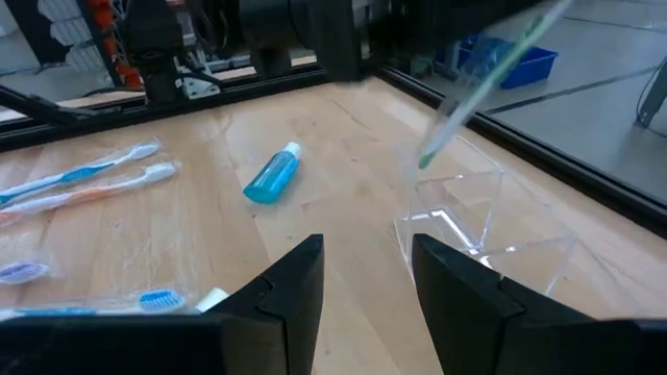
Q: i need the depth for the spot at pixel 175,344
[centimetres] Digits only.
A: 3.5
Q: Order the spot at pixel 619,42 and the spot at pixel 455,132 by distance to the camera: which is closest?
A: spot at pixel 455,132
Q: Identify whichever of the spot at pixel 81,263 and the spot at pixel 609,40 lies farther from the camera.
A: spot at pixel 609,40
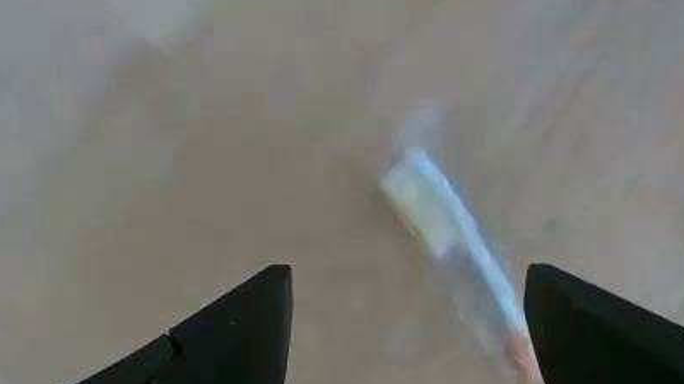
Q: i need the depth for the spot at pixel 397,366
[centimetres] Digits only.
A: 17.3
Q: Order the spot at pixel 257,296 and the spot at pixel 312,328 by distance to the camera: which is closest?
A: spot at pixel 257,296
